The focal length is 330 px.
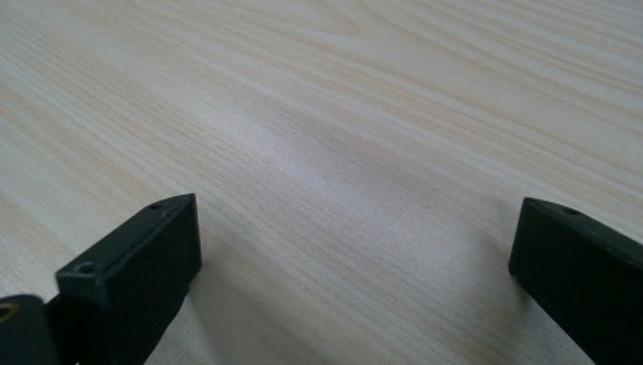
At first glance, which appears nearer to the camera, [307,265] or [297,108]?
[307,265]

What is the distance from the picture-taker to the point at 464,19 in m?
0.150

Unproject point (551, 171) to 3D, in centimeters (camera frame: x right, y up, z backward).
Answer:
(7.9, 0.4, -11.3)

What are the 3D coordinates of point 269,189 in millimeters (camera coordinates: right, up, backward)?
(-17, -2, -110)

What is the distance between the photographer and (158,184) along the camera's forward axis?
111mm

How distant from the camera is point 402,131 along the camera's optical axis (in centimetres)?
12.1

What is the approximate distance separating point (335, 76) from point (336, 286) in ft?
0.269

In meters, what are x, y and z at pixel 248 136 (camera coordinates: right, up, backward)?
(-0.026, 0.017, -0.120)

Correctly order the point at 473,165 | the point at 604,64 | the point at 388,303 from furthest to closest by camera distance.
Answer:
the point at 604,64 → the point at 473,165 → the point at 388,303

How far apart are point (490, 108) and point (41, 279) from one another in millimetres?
161

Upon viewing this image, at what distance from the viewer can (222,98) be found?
128mm

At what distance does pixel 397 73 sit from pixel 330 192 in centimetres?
6.0

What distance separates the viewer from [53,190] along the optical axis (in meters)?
0.111

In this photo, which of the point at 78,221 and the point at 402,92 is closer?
the point at 78,221

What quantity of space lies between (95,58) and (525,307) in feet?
0.601

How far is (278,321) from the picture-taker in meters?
0.092

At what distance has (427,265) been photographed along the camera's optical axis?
9.9 centimetres

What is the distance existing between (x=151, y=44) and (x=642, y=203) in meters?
0.194

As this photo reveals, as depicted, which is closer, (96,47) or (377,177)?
(377,177)

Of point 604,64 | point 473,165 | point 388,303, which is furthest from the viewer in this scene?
point 604,64

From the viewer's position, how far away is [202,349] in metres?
0.089

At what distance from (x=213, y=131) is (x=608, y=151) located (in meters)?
0.142

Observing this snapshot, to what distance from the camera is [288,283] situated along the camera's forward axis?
0.097 m
